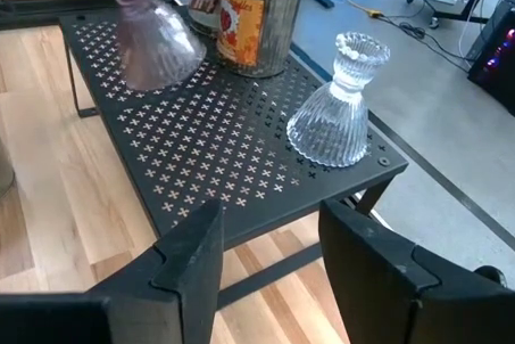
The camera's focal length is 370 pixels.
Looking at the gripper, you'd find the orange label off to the left in this shot.
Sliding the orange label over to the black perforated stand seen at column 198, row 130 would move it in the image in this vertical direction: down.
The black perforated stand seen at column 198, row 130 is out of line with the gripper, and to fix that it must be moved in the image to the right.
